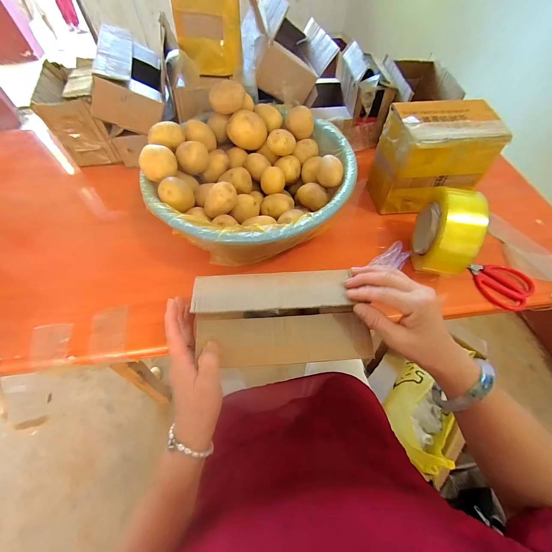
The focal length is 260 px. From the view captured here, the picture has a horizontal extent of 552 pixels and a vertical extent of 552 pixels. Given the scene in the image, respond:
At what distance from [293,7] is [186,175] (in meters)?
2.092

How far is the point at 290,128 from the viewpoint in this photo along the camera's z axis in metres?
0.470

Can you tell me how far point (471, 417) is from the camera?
29.9 centimetres

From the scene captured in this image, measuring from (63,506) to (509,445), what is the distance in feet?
3.911

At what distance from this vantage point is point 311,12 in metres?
1.727

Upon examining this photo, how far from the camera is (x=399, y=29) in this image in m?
1.374

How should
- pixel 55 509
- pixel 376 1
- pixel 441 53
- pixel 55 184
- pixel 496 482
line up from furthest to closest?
pixel 376 1
pixel 441 53
pixel 55 509
pixel 55 184
pixel 496 482

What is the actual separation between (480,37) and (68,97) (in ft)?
4.988

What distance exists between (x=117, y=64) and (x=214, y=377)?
544 mm

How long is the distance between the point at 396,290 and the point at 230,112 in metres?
0.404

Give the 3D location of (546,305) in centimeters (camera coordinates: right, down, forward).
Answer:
(43.8, 4.8, 42.4)

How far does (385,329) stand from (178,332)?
0.224 meters

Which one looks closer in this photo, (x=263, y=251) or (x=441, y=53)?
(x=263, y=251)

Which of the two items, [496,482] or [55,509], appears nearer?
[496,482]

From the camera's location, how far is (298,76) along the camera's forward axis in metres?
0.490

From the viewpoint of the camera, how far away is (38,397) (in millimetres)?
955

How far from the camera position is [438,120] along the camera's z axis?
16.12 inches

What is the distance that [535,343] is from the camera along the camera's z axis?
102.1cm

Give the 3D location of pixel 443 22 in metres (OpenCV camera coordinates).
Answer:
(0.755, -1.139, 1.177)

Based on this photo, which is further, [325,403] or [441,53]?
[441,53]

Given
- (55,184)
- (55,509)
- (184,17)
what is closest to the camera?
(184,17)

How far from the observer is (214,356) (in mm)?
292

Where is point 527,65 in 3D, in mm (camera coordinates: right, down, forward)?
(916, -766, 951)
